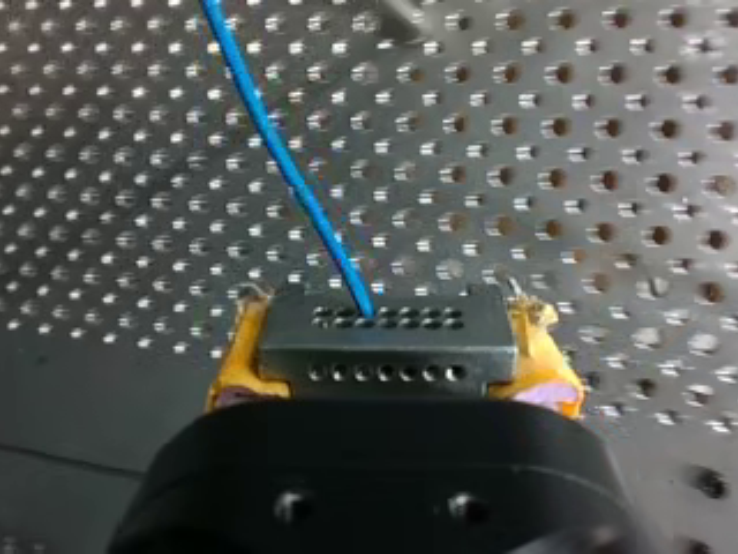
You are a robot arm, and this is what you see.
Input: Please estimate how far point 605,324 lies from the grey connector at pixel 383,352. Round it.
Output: 20 cm.
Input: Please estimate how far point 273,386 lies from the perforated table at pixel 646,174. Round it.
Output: 21 cm.
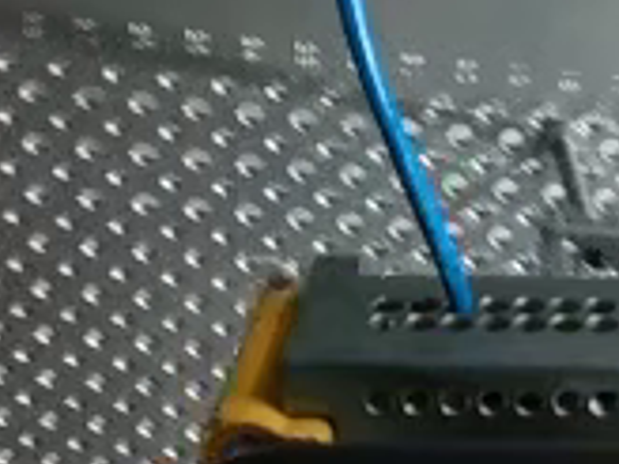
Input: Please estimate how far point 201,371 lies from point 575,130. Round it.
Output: 20 cm.
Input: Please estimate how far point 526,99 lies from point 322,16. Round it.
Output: 9 cm.
